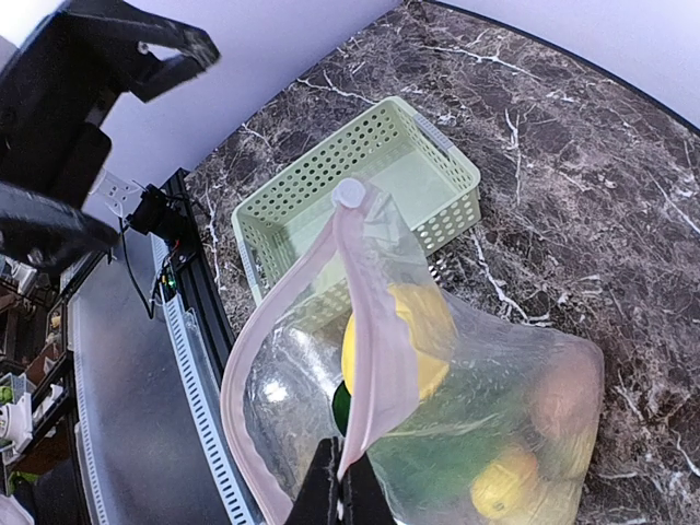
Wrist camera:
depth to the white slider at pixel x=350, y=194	18.2 cm
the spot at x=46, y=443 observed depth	74.7 cm
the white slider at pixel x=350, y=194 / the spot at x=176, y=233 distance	60.9 cm
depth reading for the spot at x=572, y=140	41.8 cm
